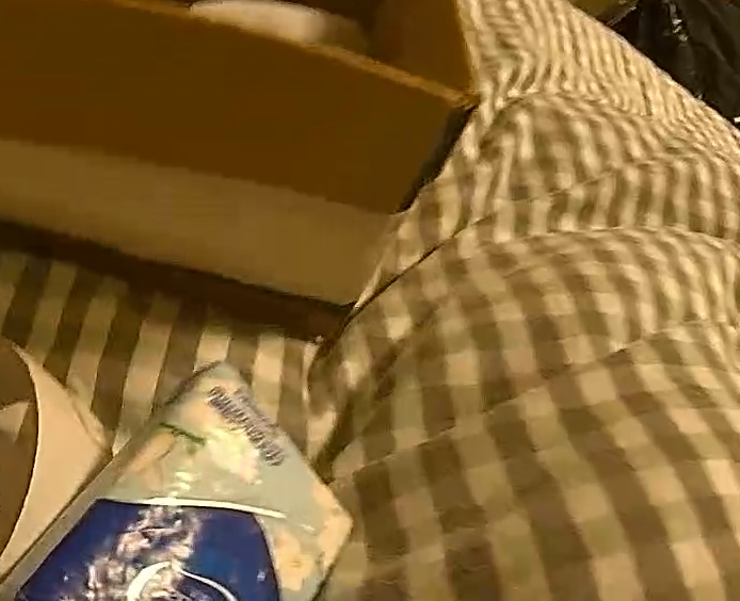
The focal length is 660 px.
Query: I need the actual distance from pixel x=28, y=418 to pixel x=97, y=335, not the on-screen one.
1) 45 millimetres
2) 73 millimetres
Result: 2
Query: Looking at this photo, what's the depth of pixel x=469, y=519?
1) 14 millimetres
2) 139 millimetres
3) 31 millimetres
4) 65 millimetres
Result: 2
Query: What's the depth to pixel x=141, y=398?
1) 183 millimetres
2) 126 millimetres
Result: 1
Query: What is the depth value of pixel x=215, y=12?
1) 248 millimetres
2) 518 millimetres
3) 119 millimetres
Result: 1
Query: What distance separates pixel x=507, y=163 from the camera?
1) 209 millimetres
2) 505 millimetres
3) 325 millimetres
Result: 3
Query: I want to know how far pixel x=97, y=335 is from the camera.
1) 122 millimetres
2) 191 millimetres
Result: 2
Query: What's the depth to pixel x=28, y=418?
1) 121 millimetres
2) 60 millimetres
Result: 1
